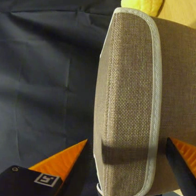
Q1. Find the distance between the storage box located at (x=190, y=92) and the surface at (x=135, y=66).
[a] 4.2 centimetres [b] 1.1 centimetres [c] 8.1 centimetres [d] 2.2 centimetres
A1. [c]

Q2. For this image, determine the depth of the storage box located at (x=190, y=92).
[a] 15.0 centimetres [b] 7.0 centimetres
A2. [a]

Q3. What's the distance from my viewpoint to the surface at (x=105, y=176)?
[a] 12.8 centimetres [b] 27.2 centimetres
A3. [a]

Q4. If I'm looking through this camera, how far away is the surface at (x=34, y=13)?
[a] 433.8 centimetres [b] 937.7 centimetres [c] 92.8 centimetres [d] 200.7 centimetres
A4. [c]

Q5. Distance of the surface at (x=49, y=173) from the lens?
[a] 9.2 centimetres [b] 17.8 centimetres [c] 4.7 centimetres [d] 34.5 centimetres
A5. [a]

